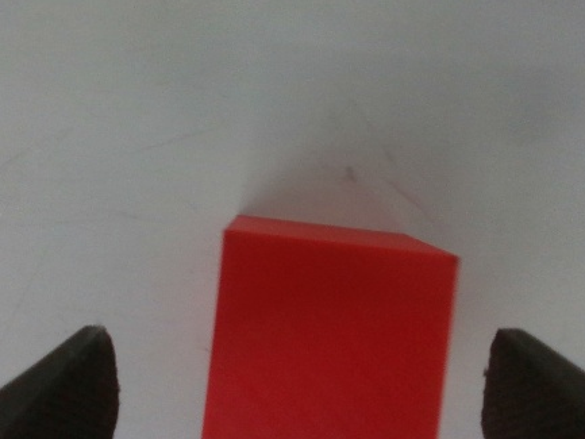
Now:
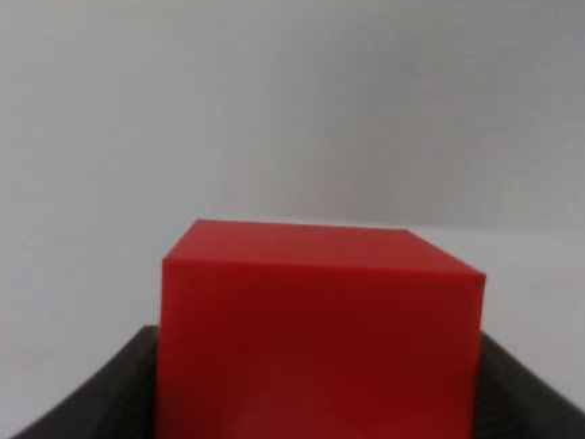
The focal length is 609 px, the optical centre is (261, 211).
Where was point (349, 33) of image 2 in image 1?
out of view
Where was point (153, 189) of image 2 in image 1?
out of view
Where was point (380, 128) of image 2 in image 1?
out of view
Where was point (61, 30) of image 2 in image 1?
out of view
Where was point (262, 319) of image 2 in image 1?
moved
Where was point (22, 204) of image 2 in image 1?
out of view
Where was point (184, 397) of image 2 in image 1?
moved
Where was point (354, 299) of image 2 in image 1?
moved
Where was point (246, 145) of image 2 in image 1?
out of view
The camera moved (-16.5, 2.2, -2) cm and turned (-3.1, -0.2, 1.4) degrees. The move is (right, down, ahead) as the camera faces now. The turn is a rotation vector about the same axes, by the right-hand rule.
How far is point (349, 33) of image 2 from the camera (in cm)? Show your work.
In image 1: out of view, so can't triangulate
Depth ~ 19.1 cm
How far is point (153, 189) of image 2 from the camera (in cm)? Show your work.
In image 1: out of view, so can't triangulate
Depth ~ 19.3 cm
